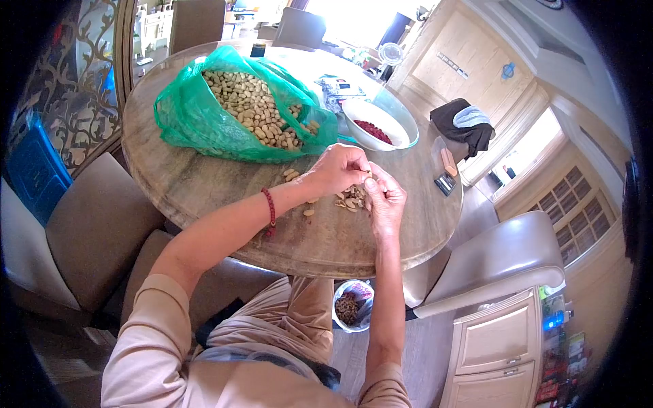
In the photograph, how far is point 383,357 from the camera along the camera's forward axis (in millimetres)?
298

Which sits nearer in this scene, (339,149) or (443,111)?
(339,149)

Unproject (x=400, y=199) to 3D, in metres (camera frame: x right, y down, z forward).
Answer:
(0.134, -0.016, 0.333)

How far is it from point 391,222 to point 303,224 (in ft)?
0.489

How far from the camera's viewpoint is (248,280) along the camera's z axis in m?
0.559

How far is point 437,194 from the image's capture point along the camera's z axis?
23.61 inches

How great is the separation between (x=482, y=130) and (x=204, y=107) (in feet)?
4.497

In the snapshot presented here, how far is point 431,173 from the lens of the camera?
0.661 m

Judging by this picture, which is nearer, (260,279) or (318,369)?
(318,369)

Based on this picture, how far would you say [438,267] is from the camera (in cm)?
83.7

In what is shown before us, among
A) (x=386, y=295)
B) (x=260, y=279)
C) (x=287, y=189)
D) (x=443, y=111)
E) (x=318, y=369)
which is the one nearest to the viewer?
(x=287, y=189)

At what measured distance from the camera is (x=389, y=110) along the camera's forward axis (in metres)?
0.783

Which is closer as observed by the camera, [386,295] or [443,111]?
[386,295]

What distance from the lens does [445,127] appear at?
1.152m

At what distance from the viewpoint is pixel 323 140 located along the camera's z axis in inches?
17.37

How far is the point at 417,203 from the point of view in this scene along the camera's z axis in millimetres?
526

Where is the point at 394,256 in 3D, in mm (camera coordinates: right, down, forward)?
(128, 81, 340)

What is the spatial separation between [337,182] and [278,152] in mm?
154

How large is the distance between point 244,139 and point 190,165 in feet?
0.402

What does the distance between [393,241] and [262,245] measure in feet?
0.708

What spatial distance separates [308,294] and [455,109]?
1.453m

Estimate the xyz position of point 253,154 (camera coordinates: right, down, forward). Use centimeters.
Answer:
(-12.0, -9.9, 35.9)

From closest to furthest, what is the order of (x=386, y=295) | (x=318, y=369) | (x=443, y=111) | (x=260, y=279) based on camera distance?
(x=386, y=295) → (x=318, y=369) → (x=260, y=279) → (x=443, y=111)
